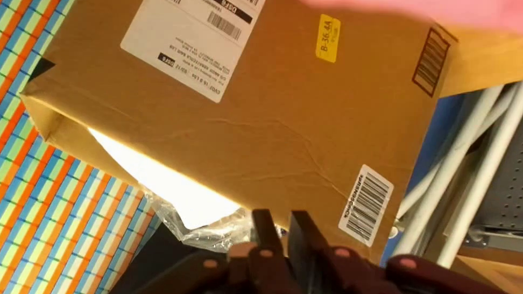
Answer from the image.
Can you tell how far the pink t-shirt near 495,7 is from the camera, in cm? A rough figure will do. 42 cm
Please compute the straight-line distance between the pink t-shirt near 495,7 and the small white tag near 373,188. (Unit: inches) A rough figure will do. 9 in
